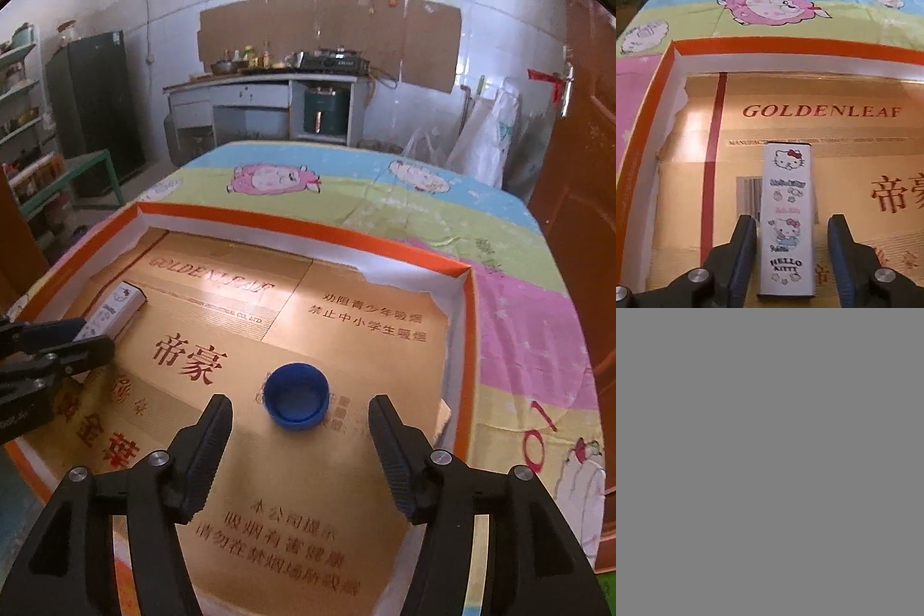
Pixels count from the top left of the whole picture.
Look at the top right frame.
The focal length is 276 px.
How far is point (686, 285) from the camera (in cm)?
6.8
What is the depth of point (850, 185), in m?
0.149
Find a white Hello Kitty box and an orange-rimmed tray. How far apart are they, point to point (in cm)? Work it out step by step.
White Hello Kitty box: pixel (788, 219), depth ≈ 12.1 cm
Orange-rimmed tray: pixel (832, 49), depth ≈ 19.5 cm
Gap across the image ≈ 11.1 cm
Depth gap = 19.5 - 12.1 = 7.4 cm
Distance = √(gap across the image² + depth gap²) = √(11.1² + 7.4²) = 13.3 cm
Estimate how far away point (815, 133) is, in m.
0.171
